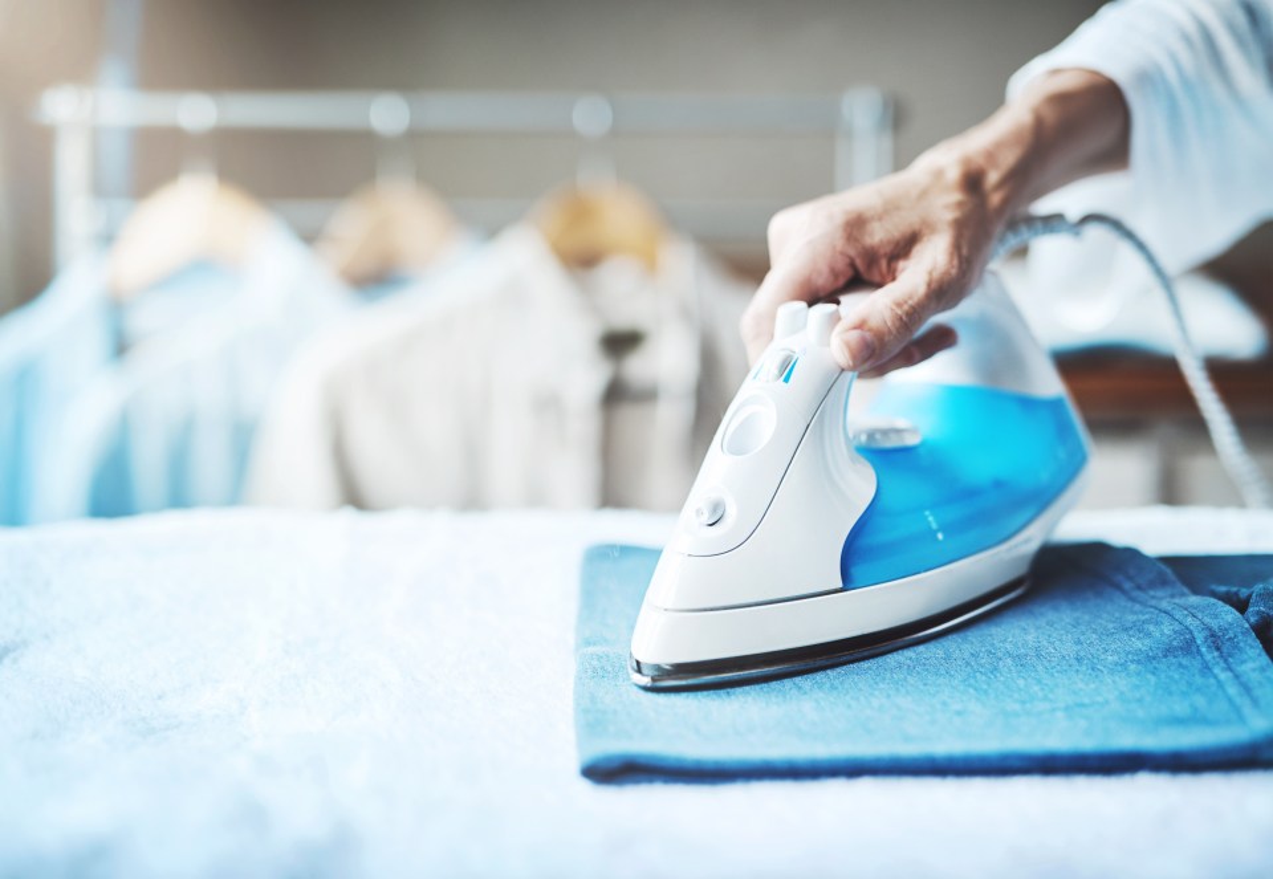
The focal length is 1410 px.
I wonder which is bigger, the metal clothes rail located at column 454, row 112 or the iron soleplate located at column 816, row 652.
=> The metal clothes rail.
